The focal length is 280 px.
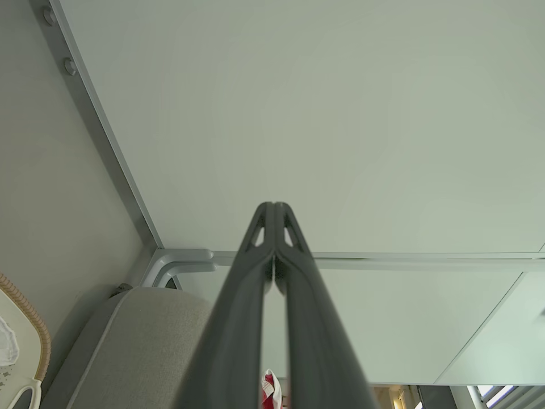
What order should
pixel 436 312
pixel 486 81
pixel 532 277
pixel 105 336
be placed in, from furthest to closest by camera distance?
pixel 436 312 → pixel 532 277 → pixel 105 336 → pixel 486 81

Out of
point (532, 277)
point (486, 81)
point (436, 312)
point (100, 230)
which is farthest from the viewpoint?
point (436, 312)

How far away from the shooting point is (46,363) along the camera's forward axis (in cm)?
38.1

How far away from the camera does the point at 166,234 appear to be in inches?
31.93

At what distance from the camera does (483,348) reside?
41.07 inches

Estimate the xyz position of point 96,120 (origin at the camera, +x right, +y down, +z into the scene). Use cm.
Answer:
(-43.5, -20.9, 65.6)

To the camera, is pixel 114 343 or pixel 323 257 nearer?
pixel 114 343

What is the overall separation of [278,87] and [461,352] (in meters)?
1.21

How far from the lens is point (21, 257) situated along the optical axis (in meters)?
0.47

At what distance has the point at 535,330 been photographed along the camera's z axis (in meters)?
0.95

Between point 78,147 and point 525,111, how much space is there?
0.94 m

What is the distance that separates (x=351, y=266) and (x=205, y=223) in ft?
1.44

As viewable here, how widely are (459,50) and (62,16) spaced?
0.71m

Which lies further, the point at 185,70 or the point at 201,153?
the point at 201,153

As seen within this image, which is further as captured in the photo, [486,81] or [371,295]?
[371,295]

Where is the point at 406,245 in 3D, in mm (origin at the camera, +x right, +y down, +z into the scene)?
(371, 113, 773)

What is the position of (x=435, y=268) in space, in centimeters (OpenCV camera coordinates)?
(46.1, 18.1, 79.3)

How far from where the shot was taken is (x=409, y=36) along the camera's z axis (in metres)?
0.46

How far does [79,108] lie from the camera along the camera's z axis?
60.3 centimetres

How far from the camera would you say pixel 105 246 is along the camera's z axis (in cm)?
70.0

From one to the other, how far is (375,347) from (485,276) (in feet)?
1.64

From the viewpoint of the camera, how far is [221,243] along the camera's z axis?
0.82 m

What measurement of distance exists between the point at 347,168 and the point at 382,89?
18.3cm
